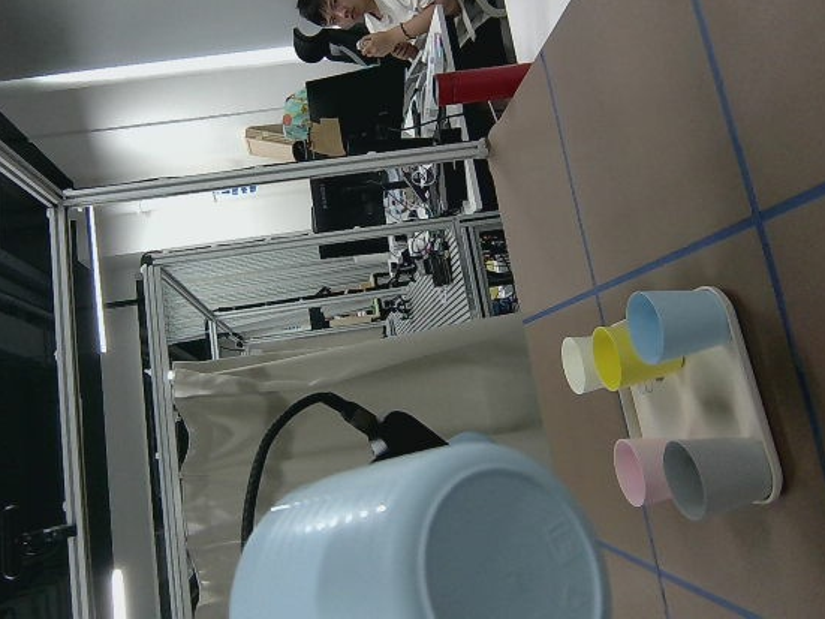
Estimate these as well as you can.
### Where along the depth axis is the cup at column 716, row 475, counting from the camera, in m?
0.65 meters.

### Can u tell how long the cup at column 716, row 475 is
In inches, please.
Somewhere around 4 inches.

